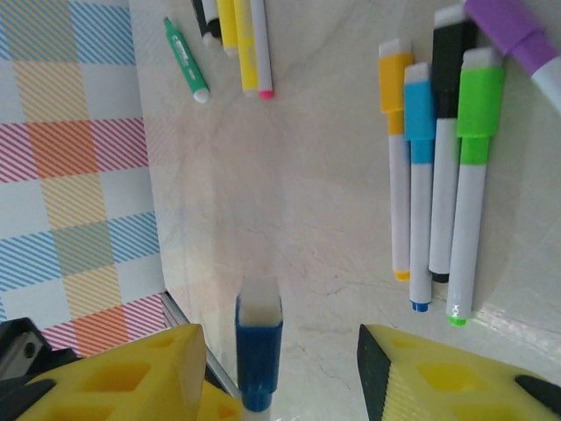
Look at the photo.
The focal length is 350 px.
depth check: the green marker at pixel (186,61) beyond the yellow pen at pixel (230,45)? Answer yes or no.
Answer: Yes
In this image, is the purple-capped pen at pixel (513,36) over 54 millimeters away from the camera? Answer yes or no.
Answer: Yes
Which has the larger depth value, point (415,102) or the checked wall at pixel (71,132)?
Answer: Probably the checked wall at pixel (71,132).
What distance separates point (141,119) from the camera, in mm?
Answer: 604 millimeters, roughly.
